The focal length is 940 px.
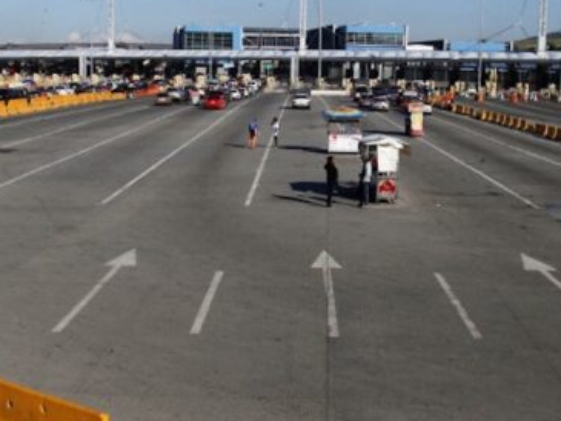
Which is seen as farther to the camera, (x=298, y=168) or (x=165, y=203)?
(x=298, y=168)

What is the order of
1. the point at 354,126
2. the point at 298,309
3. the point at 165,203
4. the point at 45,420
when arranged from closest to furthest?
the point at 45,420
the point at 298,309
the point at 165,203
the point at 354,126

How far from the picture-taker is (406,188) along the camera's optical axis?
3026cm

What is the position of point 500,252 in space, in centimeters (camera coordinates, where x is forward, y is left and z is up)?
(1954, -460, -88)

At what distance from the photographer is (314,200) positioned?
2707 cm

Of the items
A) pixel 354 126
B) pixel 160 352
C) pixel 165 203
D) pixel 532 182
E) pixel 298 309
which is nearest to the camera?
pixel 160 352

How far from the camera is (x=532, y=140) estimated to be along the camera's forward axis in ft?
173

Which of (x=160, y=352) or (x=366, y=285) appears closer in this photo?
(x=160, y=352)

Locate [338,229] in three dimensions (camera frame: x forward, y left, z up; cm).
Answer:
(2223, -138, -45)

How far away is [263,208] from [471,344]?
43.5 feet

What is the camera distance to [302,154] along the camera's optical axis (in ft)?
134

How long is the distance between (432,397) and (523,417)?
1.10 m

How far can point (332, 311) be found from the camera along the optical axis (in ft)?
48.3

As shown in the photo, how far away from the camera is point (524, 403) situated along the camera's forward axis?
10530mm

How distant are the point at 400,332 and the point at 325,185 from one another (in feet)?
56.8

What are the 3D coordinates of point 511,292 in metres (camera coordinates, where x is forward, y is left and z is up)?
(15.94, -3.94, -1.41)

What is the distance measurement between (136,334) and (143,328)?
0.33m

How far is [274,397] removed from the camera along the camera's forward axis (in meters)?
10.8

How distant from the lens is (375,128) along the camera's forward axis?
5954 cm

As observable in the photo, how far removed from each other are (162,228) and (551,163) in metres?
21.9

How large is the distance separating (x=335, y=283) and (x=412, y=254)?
10.6 feet

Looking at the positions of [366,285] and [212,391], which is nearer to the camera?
[212,391]

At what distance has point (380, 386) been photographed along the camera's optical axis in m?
11.1
